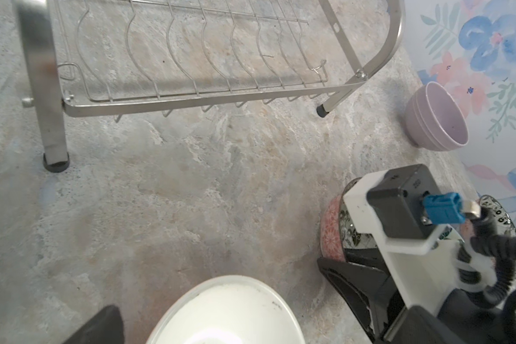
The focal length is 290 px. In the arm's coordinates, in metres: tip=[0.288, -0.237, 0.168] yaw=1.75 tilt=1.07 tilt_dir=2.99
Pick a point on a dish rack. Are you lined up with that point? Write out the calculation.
Dish rack: pixel (172, 20)
Where the gripper would land if it went straight down: (171, 326)
Offset right in the image ≈ -0.029 m
Offset up in the image ≈ 0.280 m
Image right, in the arm's axes = (cos(yaw), sin(yaw)) = (cos(1.75), sin(1.75)) = (-0.178, 0.984)
Image up, in the arm's axes = (-sin(yaw), cos(yaw)) = (-0.984, -0.178)
Move = offset right · image right + offset up · image up = -0.029 · (-0.178, 0.984) + 0.280 · (-0.984, -0.178) = (-0.270, -0.078) m
New position = tip + move = (0.288, -0.237) + (-0.270, -0.078) = (0.018, -0.315) m
Length of the move = √((-0.270)² + (-0.078)²) = 0.281 m
Lined up (within 0.02 m)? 0.281 ≥ 0.02, so no
